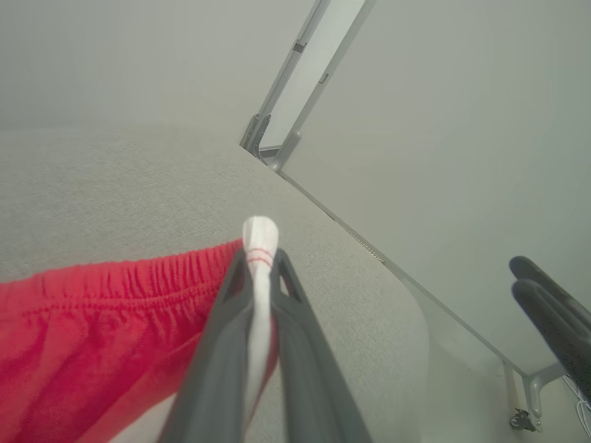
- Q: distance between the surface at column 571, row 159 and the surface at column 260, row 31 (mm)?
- 904 mm
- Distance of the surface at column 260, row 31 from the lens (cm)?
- 84.8 cm
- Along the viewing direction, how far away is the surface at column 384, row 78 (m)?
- 0.992 m
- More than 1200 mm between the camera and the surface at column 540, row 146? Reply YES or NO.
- NO
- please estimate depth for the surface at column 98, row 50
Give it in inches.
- 20.9 in
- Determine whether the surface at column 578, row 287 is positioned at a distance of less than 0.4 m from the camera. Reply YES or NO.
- NO
